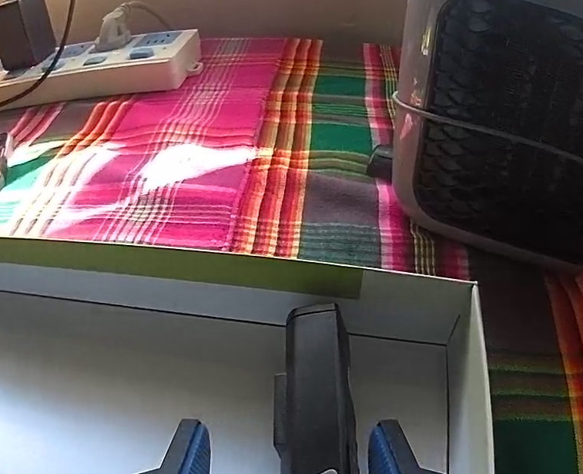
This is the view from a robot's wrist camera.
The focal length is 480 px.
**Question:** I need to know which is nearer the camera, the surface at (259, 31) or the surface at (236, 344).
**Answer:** surface at (236, 344)

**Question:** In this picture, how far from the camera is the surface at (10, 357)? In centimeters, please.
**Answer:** 16.4

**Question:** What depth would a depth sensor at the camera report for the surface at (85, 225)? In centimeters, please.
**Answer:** 22.3

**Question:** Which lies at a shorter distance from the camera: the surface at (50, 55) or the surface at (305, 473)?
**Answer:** surface at (305, 473)

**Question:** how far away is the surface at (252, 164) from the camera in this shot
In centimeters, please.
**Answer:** 25.7

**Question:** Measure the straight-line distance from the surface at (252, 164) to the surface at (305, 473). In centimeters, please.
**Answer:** 17.9

